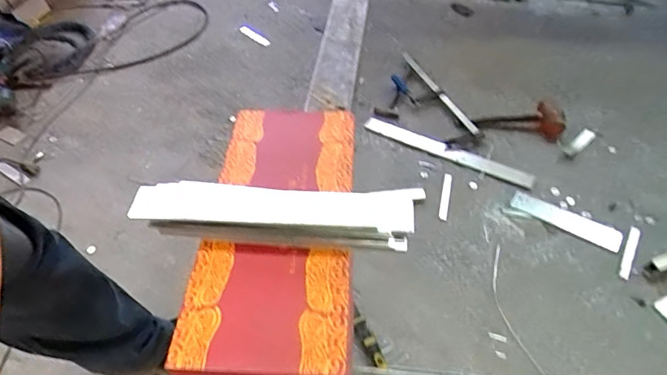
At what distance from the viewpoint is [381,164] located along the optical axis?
1.277 m

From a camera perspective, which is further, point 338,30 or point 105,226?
point 105,226

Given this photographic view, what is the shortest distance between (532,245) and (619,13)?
151.0 centimetres

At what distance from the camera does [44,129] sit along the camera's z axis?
1399 millimetres

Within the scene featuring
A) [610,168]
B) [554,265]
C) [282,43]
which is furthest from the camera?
[282,43]

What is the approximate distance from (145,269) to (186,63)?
0.857m

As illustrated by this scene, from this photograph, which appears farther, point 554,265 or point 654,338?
point 554,265

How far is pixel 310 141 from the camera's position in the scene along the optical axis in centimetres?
57.9

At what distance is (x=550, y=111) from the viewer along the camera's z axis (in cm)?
141.1

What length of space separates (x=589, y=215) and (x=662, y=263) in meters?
0.191

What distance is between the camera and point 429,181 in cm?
124.6

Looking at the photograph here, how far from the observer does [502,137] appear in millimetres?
1365

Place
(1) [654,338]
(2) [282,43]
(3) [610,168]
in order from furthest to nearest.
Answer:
(2) [282,43]
(3) [610,168]
(1) [654,338]

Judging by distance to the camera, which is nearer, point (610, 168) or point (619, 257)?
point (619, 257)

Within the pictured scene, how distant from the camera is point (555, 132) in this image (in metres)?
1.392

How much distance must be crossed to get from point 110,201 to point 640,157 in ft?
4.804

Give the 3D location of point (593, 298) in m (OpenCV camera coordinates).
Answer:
(0.566, 0.242, 0.993)

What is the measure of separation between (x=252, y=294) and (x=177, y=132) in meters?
1.081

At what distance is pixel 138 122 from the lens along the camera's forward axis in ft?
4.735

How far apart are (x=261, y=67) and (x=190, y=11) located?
0.565 meters

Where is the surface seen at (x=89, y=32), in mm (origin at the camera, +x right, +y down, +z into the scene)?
(-946, -601, 1759)

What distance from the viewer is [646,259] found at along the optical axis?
41.69 inches

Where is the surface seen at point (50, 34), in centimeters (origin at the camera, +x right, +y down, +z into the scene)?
(-106.6, -57.4, 170.6)
